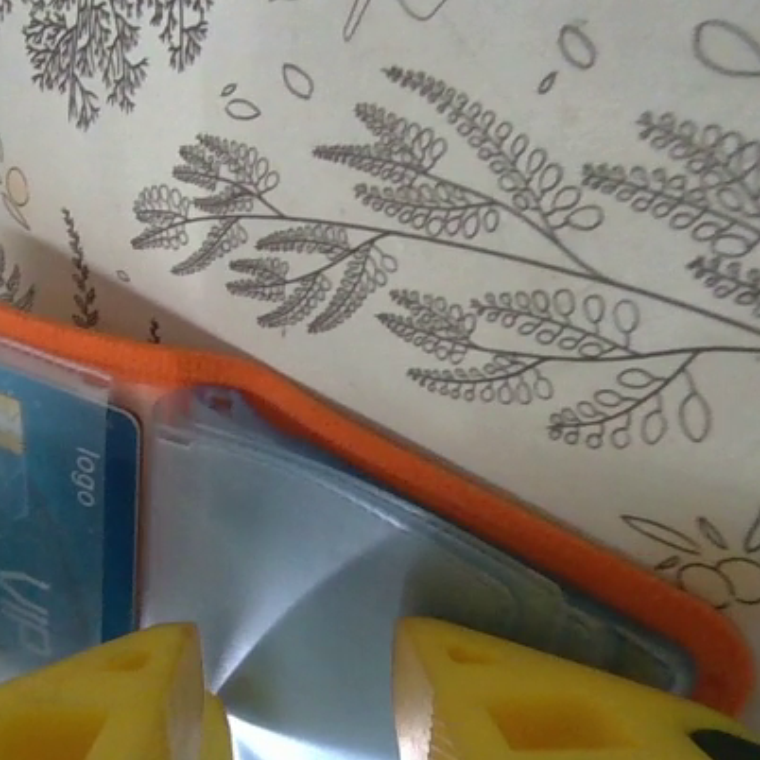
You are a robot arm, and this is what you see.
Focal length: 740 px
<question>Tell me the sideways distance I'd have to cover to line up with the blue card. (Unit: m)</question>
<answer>0.047 to the left</answer>
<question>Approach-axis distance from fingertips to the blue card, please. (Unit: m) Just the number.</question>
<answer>0.038</answer>
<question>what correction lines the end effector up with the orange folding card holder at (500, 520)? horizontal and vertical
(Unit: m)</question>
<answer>0.024 to the right / 0.019 up</answer>
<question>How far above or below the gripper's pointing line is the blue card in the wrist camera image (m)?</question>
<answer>0.004 up</answer>
